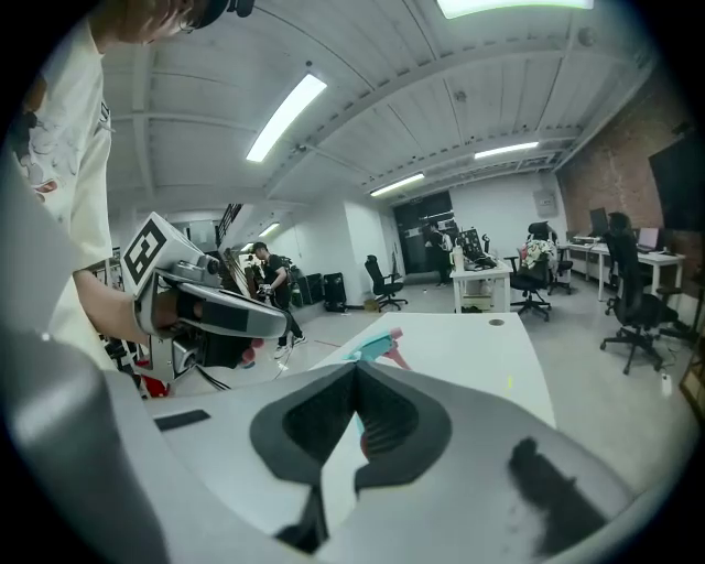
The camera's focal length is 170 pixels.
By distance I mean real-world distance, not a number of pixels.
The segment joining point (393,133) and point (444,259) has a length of 3.79 m.
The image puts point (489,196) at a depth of 3.48 m.
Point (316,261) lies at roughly 4.27 m from the camera.
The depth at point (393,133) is 2.05 m.
